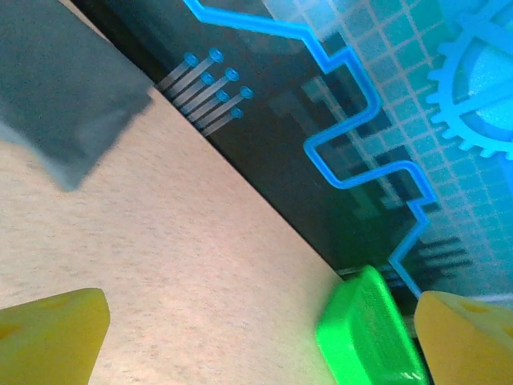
[request] How far are the tips of the gripper jaws from the grey fabric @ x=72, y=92?
(1) 389 millimetres (2) 664 millimetres
[reply] (1) 389 millimetres
